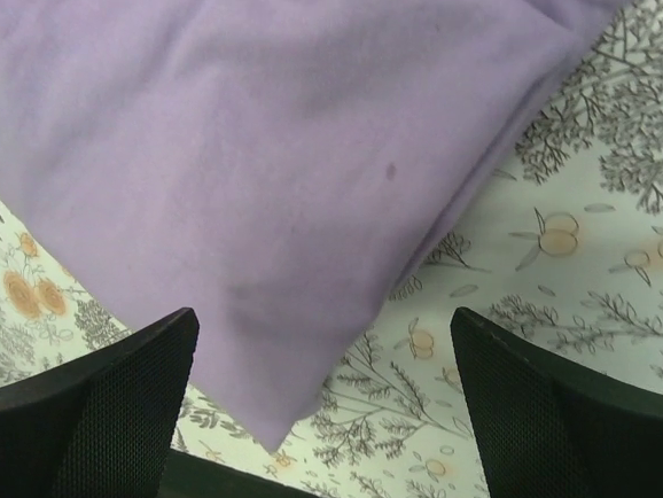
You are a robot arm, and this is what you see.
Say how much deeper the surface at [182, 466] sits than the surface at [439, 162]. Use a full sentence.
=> The additional distance from the camera to the surface at [182, 466], beyond the surface at [439, 162], is 18.8 cm.
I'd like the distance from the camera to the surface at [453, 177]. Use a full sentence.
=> Along the camera's viewing axis, the surface at [453, 177] is 12.9 cm out.
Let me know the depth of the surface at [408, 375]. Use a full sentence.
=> In this image, the depth of the surface at [408, 375] is roughly 19.4 cm.
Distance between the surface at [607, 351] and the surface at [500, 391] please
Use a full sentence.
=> distance from the surface at [607, 351] to the surface at [500, 391] is roughly 7.0 cm
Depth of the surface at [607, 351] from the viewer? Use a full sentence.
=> The surface at [607, 351] is at a depth of 15.1 cm.
